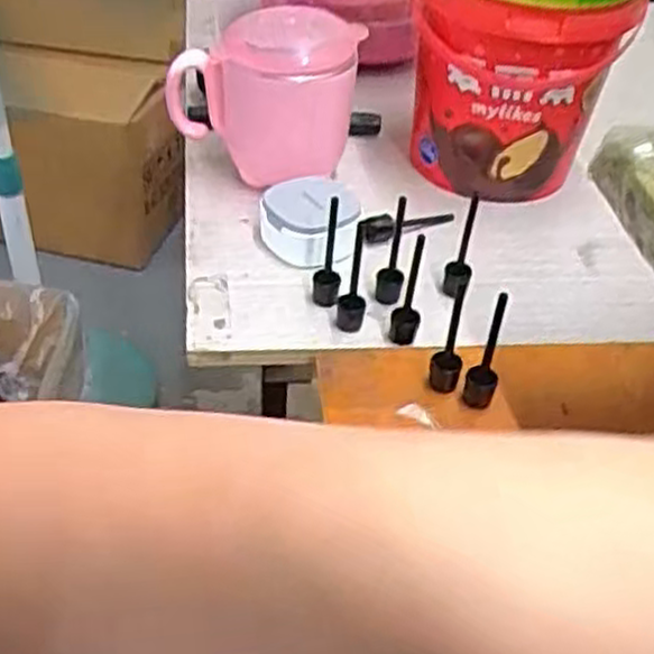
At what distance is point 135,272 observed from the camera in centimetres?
170.1

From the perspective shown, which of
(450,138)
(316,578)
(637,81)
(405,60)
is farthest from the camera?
(637,81)

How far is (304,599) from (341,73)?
1.333 ft

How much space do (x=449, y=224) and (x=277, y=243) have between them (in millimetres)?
115

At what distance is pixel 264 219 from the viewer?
1.611ft

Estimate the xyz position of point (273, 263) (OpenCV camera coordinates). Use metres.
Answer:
(-0.031, -0.036, 0.495)

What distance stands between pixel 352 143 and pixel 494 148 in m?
0.108

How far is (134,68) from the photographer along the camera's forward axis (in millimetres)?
1558

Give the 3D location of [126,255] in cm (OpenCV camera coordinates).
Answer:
(-38.8, -13.8, 167.4)

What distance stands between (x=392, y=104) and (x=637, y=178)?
332 mm

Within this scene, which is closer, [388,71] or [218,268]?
[218,268]

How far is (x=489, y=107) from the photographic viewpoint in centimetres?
51.1

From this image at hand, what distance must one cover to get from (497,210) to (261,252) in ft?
0.525

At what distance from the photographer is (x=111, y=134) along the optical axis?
1437 millimetres

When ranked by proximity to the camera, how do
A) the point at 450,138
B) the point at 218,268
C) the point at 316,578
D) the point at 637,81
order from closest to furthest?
the point at 316,578
the point at 218,268
the point at 450,138
the point at 637,81

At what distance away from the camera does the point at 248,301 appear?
1.559ft

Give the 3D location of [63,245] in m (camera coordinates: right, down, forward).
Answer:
(-0.510, -0.158, 1.673)

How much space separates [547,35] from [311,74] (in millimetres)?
130

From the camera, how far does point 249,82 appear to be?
1.580 ft

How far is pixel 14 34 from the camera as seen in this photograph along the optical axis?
1.597 meters

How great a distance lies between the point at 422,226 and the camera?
534 mm

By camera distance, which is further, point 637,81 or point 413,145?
point 637,81

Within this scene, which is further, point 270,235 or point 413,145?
point 413,145
